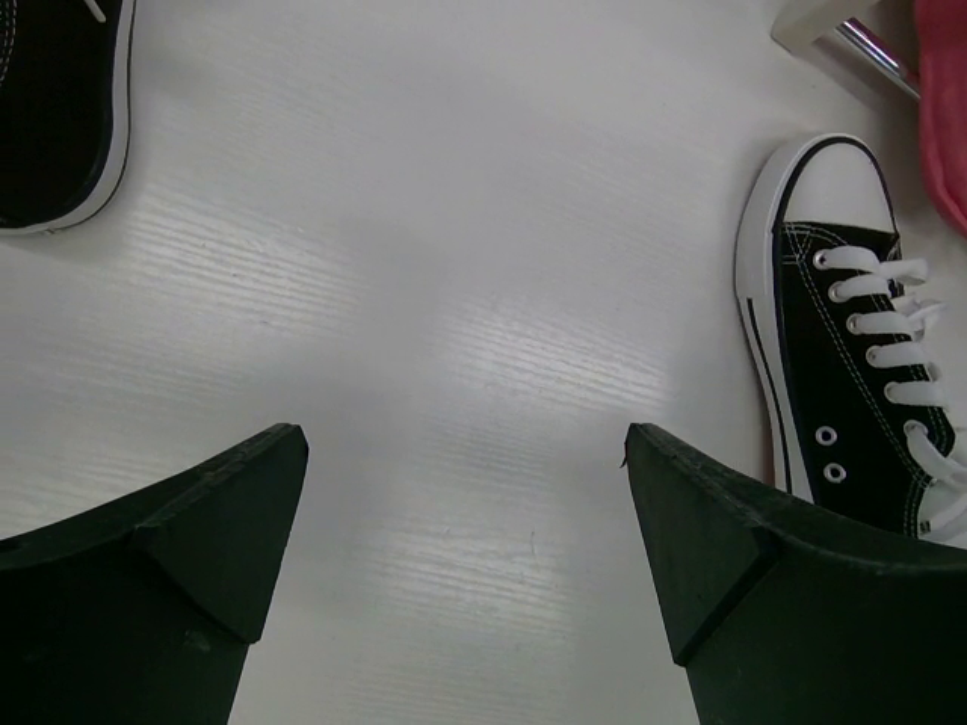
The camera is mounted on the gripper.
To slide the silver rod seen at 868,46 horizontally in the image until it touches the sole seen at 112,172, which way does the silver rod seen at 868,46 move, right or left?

Left.

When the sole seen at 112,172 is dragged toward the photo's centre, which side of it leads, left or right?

Right.

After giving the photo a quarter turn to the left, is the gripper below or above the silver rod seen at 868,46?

Below.

